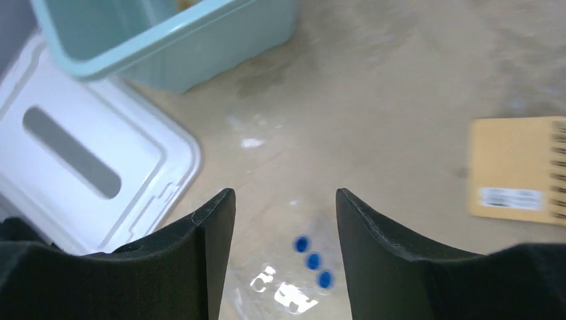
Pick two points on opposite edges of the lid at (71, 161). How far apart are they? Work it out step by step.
True size ≈ 21.4 cm
Edges: (28, 219), (127, 87)
Size in pixels = √((127 - 28)² + (219 - 87)²) = 165 px
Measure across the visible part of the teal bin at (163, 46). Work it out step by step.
True size ≈ 20.9 cm
Edges: (48, 46), (273, 46)
Size in pixels = 273 - 48 = 225 px
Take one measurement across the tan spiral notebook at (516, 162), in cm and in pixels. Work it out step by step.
True size ≈ 10.4 cm
Edges: (516, 118), (516, 219)
Size in pixels = 219 - 118 = 101 px
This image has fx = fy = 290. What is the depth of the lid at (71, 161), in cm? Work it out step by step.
Distance from the camera = focal length × true size / size in pixels = 290 × 21.4 / 165 = 37.6 cm
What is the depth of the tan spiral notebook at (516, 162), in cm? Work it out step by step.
Distance from the camera = focal length × true size / size in pixels = 290 × 10.4 / 101 = 29.9 cm
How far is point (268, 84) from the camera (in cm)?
34.8
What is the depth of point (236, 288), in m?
0.343
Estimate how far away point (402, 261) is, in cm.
6.2
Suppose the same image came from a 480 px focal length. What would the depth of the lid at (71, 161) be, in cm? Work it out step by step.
Distance from the camera = focal length × true size / size in pixels = 480 × 21.4 / 165 = 62.3 cm
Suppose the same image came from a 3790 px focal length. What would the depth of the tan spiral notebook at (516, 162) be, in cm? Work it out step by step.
Distance from the camera = focal length × true size / size in pixels = 3790 × 10.4 / 101 = 390.3 cm
